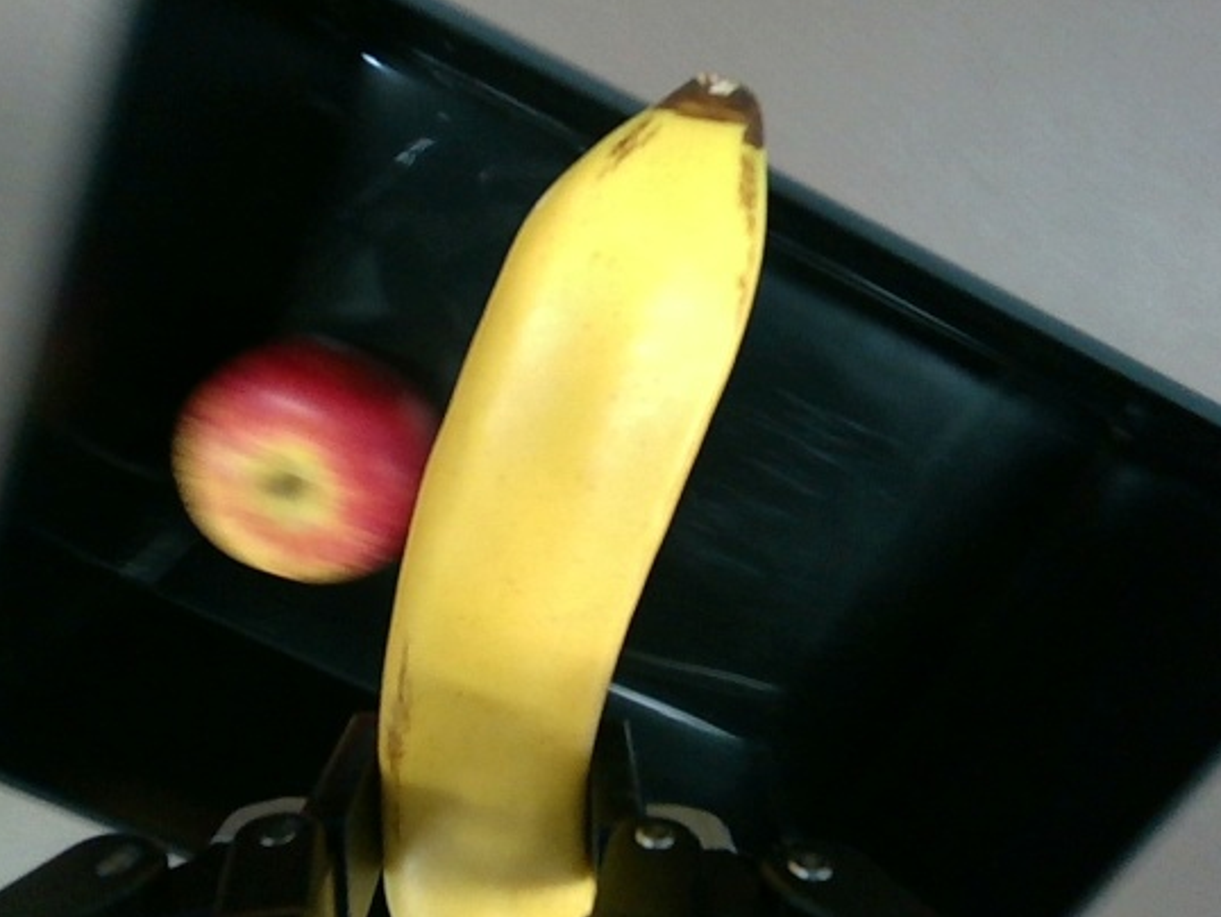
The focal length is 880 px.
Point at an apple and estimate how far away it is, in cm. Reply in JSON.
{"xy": [298, 493], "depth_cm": 25.6}
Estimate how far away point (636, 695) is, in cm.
34.1
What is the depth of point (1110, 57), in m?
0.262
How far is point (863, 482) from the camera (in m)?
0.308
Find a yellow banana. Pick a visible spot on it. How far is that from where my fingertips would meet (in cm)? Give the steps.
Where the fingertips would meet: pixel (487, 796), depth ≈ 16.4 cm
Yellow banana: pixel (559, 480), depth ≈ 12.1 cm
Forward = object depth − fingertip depth = 12.1 − 16.4 = -4.3 cm
Right of the fingertips ≈ 1.3 cm
Down from the fingertips ≈ -6.0 cm
Distance = √(forward² + right² + down²) = √((-4.3)² + 1.3² + (-6.0)²) = 7.5 cm
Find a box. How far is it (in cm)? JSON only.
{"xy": [942, 500], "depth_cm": 30.8}
